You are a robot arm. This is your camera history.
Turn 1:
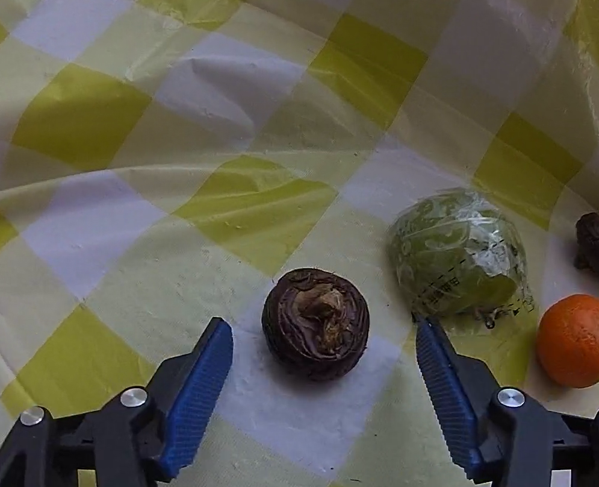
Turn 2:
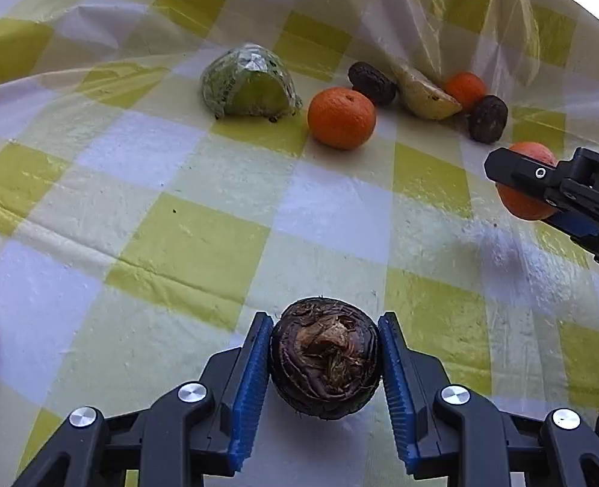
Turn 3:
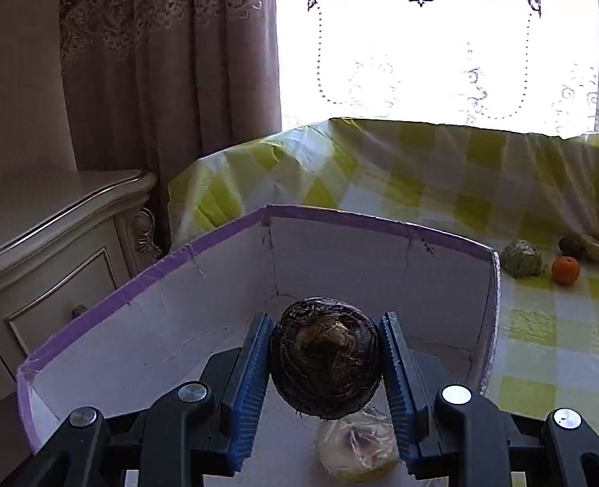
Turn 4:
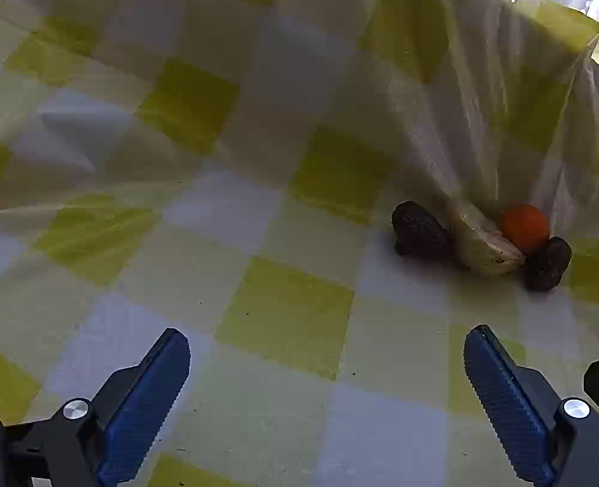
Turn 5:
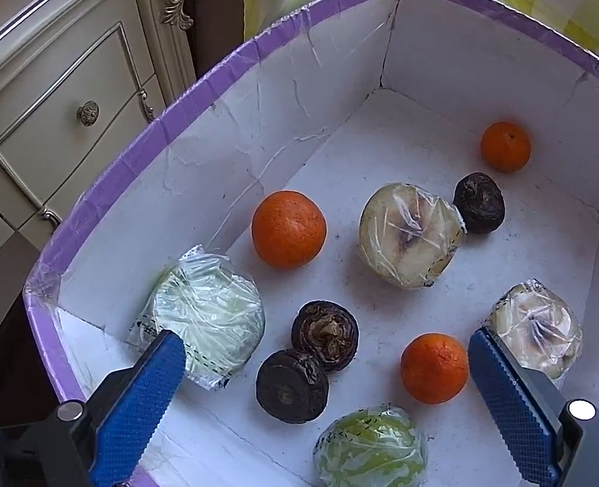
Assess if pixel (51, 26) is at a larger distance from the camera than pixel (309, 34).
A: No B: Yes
B
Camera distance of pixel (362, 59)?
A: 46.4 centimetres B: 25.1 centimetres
B
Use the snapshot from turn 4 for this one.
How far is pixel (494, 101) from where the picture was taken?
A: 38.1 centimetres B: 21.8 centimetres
B
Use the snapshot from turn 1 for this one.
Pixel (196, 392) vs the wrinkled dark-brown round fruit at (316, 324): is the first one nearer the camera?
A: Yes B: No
A
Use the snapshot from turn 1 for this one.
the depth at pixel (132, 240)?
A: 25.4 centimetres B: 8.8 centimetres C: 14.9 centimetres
C
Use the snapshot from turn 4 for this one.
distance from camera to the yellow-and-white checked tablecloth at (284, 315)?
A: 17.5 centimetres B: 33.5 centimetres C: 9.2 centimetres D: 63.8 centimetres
A
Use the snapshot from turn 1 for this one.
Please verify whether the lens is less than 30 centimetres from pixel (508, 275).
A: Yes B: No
A
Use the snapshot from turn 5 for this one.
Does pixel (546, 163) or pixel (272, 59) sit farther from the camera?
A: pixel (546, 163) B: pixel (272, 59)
A
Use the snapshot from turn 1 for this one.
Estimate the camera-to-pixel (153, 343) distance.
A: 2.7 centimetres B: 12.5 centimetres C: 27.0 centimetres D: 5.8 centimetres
B
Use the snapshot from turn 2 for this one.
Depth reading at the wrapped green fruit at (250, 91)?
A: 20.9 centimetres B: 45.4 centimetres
A
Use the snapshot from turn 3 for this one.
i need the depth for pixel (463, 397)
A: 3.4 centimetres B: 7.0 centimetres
B
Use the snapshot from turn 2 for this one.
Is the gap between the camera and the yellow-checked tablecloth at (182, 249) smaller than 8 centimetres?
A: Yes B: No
B
